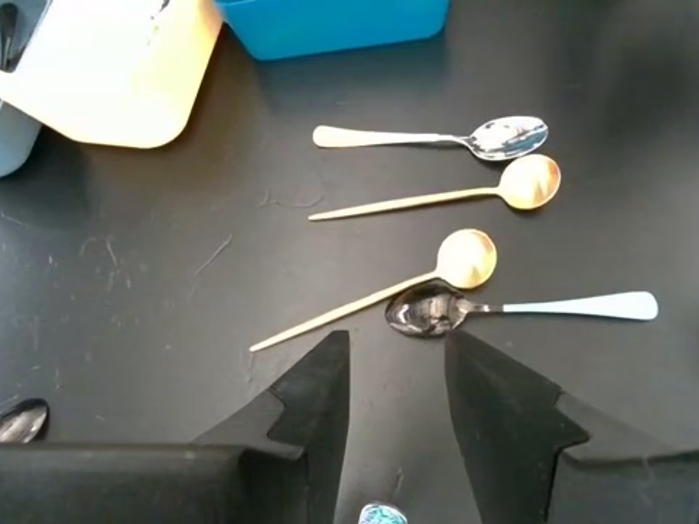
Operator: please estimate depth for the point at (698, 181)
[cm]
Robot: approx. 31 centimeters
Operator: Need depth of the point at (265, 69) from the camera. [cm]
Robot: approx. 40 centimeters
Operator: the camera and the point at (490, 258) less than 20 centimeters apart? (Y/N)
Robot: N
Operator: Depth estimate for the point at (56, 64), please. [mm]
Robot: approx. 383 millimeters
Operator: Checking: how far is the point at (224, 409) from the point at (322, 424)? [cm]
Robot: approx. 27 centimeters
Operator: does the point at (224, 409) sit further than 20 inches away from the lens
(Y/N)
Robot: N
